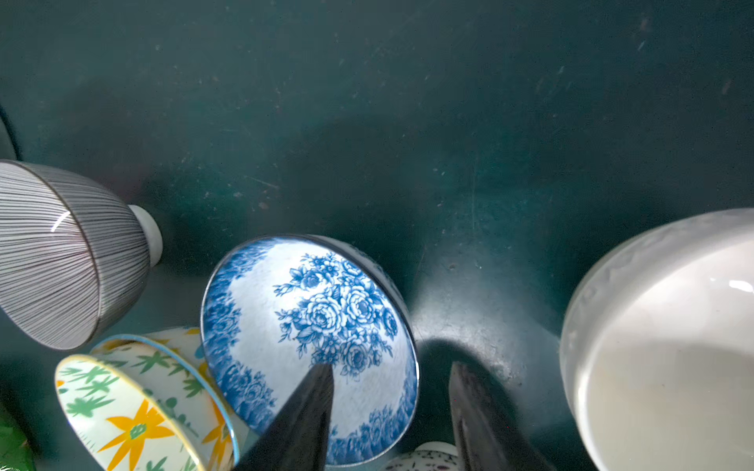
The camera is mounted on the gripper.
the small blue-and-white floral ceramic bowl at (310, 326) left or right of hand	Left.
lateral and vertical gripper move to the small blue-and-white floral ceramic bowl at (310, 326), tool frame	Left 4.6 cm / down 4.0 cm.
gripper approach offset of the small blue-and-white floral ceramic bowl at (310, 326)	6.5 cm.
